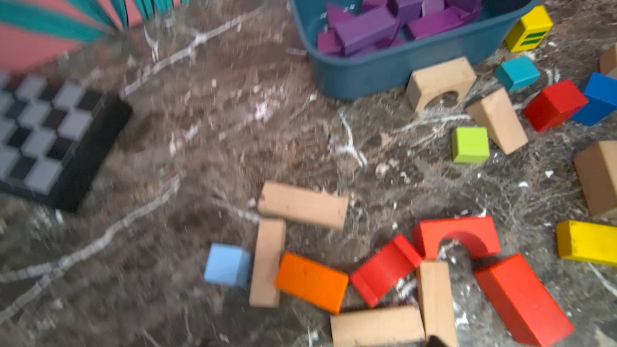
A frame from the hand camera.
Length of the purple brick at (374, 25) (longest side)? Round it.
Measured end to end, the purple brick at (374, 25) is approximately 0.07 m.
